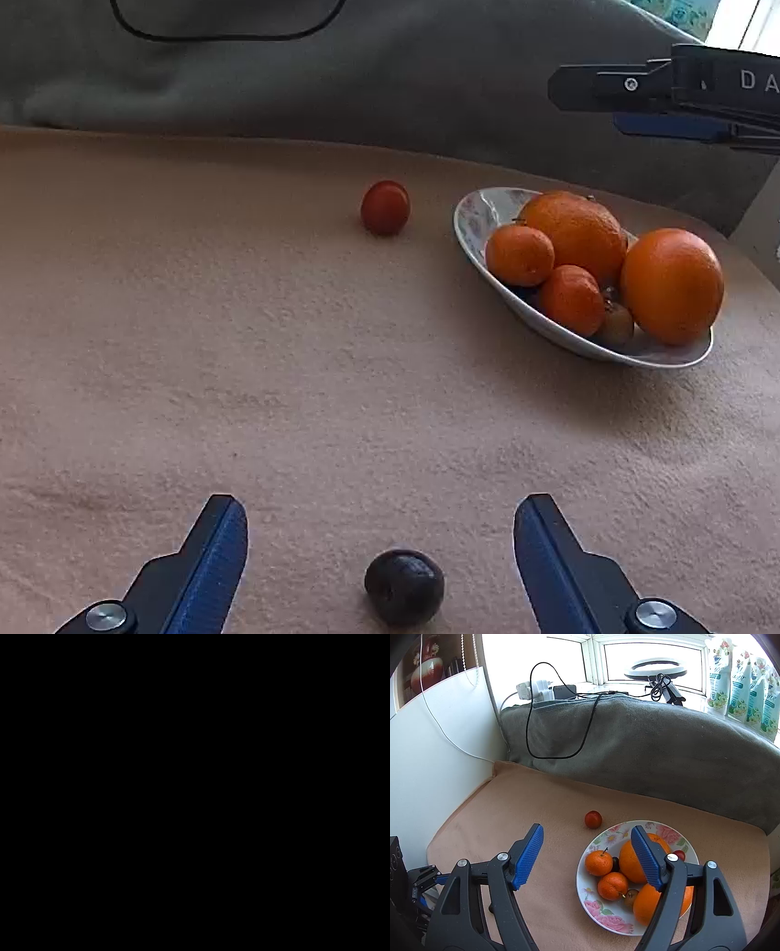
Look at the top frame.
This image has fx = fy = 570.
<question>Give the 3D distance separating the dark fruit at <402, 585> and the point at <489, 591>. I need it in cm.</question>
<answer>4.0cm</answer>
<question>Can you tell if the point at <301, 334> is closer to the camera than the dark fruit at <402, 585>? Reply YES or NO.</question>
<answer>NO</answer>
<question>Please compare the point at <690, 509> and the point at <489, 591> and say which is nearer to the camera.</question>
<answer>the point at <489, 591></answer>
<question>how far behind the point at <77, 422>, depth-wise, is the point at <102, 141> (cm)?</question>
<answer>15.6cm</answer>
